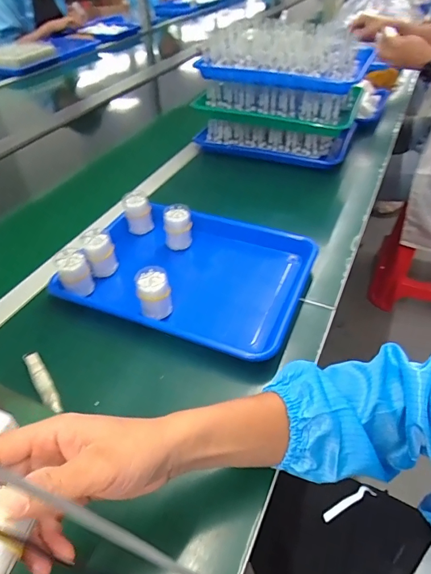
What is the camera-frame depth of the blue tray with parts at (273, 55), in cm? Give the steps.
Opposite edges: (206, 45), (371, 62)
True size across the view ≈ 33.3 cm
Size in the image = √((371 - 206)² + (62 - 45)²) = 166 px
Focal length ≈ 400 px
Distance = focal length × true size / size in the image = 400 × 33.3 / 166 = 80.2 cm
